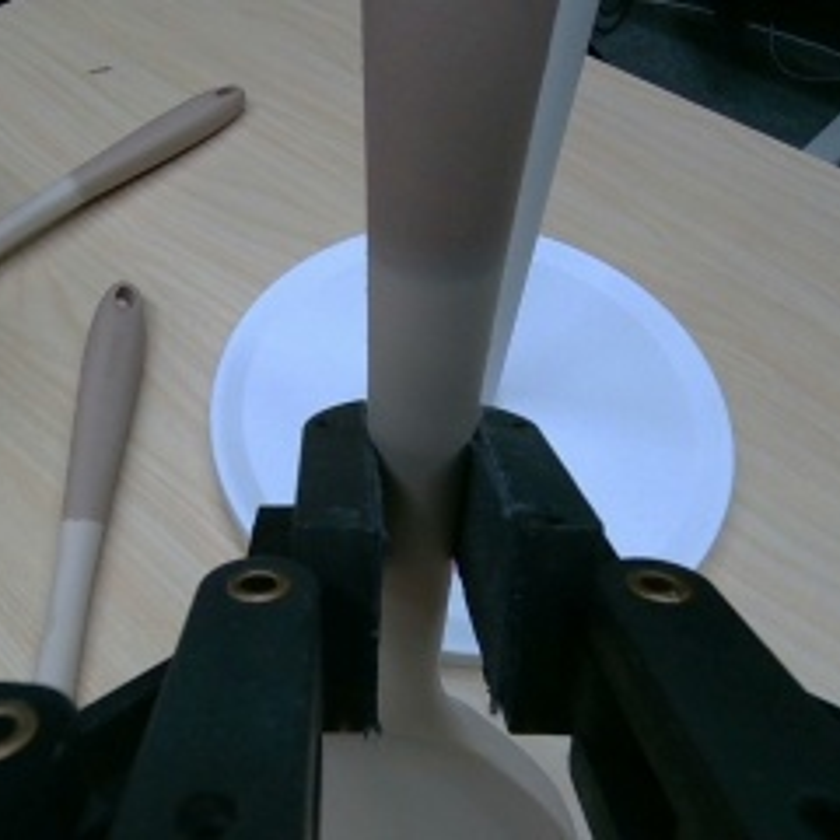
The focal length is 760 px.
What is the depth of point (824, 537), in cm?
28.9
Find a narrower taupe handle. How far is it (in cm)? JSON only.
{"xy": [117, 334], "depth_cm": 32.0}
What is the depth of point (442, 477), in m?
0.09
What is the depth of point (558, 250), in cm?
35.7
